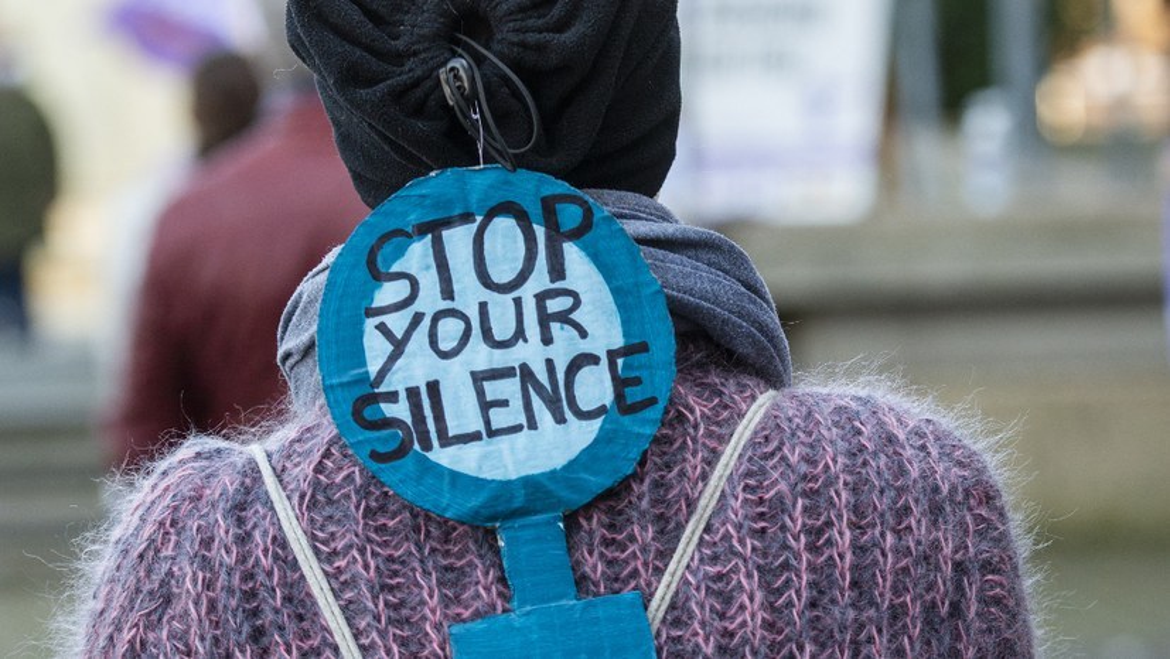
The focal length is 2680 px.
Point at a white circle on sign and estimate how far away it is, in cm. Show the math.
Position in the image: (500, 366)
Endpoints: (418, 242), (573, 457)
Span in pixels = √((573 − 418)² + (457 − 242)²) = 265 px
Physical span ≈ 12.9 cm
Distance = focal length × physical span ÷ span in pixels = 2680 × 12.9 ÷ 265 = 130.5 cm
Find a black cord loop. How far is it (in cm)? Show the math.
Position in the image: (477, 103)
Endpoints: (452, 47), (515, 168)
Span in pixels = √((515 − 452)² + (168 − 47)²) = 136 px
Physical span ≈ 6.7 cm
Distance = focal length × physical span ÷ span in pixels = 2680 × 6.7 ÷ 136 = 132.0 cm
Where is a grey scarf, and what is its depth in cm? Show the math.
Position in the image: (671, 258)
Endpoints: (280, 325), (760, 283)
Span in pixels = √((760 − 280)² + (325 − 283)²) = 482 px
Physical span ≈ 24.7 cm
Distance = focal length × physical span ÷ span in pixels = 2680 × 24.7 ÷ 482 = 137.3 cm
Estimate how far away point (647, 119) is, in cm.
139.7
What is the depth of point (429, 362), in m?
1.303
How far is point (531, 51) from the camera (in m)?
1.319
